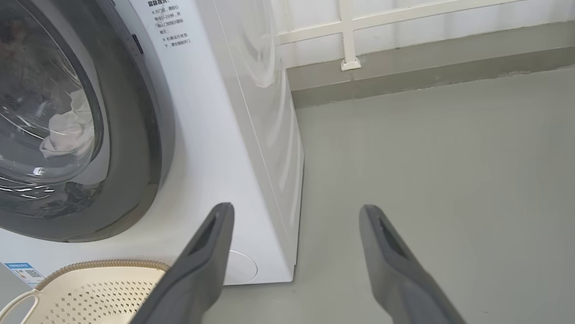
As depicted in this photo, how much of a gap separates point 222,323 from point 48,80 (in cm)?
44.6

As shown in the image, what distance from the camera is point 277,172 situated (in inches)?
19.94

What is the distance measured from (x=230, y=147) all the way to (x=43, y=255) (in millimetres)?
445

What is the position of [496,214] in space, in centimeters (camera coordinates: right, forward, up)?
(37.6, 55.6, -9.4)

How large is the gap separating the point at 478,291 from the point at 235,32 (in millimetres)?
496

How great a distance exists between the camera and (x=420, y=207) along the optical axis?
61.1 cm

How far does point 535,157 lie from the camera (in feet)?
2.114

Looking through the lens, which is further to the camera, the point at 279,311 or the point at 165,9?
the point at 279,311

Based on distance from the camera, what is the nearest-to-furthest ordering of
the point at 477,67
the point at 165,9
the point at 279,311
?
the point at 165,9
the point at 279,311
the point at 477,67

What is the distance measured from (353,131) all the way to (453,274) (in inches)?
19.19

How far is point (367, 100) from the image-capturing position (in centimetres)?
101.3

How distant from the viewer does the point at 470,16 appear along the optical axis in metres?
1.008

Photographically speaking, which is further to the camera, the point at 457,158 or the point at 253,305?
the point at 457,158

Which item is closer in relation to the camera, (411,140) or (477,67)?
(411,140)

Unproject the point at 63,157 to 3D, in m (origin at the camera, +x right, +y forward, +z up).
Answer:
(-0.334, 0.457, 0.006)

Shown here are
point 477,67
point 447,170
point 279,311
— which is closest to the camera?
point 279,311

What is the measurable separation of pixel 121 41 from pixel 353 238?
486mm

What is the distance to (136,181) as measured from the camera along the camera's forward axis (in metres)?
0.354

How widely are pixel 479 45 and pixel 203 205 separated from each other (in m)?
1.017

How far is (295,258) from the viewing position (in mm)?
552

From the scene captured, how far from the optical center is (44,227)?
43.6 centimetres

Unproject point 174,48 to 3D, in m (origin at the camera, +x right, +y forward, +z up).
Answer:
(-0.113, 0.309, 0.113)

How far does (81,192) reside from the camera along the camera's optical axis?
0.401 meters
